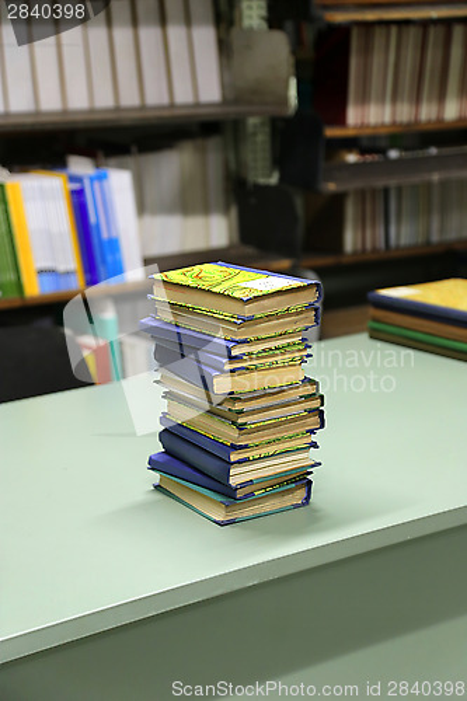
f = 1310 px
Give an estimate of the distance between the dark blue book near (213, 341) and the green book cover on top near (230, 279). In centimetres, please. 8.0 centimetres.
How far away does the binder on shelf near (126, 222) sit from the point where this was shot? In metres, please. 2.794 metres.
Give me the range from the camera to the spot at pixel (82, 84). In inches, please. 107.9 inches.
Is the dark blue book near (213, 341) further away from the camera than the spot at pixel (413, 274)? No.
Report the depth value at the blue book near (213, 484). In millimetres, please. 1478 millimetres.
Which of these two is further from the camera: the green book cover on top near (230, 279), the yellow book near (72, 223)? The yellow book.
